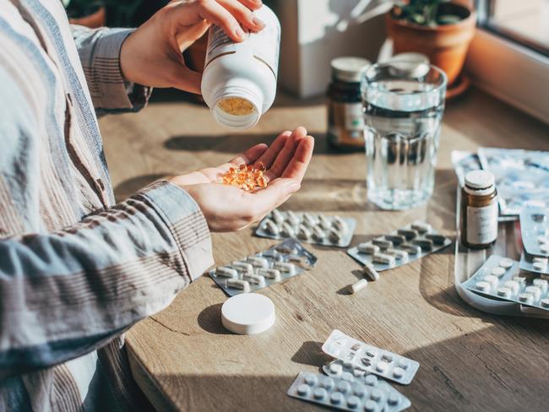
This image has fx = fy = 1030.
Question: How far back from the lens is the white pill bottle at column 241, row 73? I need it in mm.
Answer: 788 mm, roughly.

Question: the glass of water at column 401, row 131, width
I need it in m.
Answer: About 0.070 m, judging by the image.

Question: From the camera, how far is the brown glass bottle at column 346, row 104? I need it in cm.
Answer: 103.4 cm.

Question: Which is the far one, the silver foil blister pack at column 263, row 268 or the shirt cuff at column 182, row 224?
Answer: The silver foil blister pack, by depth.

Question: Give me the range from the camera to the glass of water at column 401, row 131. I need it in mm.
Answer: Approximately 972 mm.

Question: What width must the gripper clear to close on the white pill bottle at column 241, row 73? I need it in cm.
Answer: Maybe 5.7 cm.

